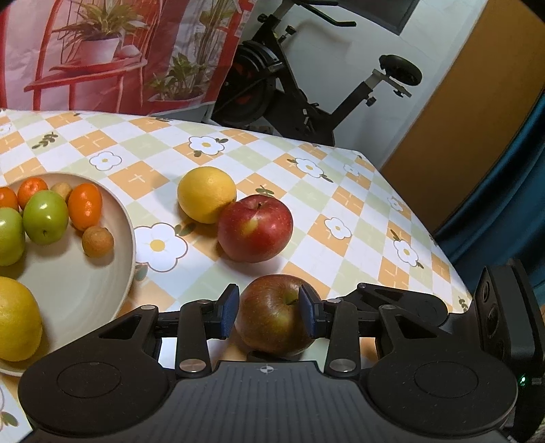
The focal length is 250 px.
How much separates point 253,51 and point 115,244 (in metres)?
1.26

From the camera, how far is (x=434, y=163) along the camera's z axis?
706 mm

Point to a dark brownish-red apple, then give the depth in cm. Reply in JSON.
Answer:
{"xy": [273, 320], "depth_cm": 14.7}

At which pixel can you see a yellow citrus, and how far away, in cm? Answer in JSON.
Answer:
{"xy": [206, 194], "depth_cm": 22.6}

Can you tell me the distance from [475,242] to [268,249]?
78.9 centimetres

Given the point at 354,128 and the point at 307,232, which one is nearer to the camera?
the point at 307,232

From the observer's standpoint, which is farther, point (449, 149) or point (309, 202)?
point (449, 149)

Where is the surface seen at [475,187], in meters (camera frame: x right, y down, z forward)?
(0.721, -0.146, 0.657)

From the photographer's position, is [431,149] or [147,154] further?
[431,149]

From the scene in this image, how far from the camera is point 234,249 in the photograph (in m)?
0.22

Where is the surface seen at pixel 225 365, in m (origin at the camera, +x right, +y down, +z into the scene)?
(-0.011, 0.036, 0.061)

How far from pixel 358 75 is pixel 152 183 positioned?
1.32 m

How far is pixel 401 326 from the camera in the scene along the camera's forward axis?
8.3 centimetres

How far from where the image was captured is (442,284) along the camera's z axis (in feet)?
1.17

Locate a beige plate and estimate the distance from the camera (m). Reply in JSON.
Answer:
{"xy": [131, 232], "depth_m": 0.187}

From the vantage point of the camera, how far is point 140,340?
0.07 m

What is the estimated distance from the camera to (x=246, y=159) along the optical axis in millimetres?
378

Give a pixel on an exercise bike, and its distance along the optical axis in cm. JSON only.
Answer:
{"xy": [288, 109], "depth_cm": 116.4}

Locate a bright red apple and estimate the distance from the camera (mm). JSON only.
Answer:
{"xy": [255, 228], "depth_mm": 207}

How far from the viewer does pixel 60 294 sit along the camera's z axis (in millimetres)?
146

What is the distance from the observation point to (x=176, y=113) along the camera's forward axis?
1025mm

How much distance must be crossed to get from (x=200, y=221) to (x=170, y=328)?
0.526 ft
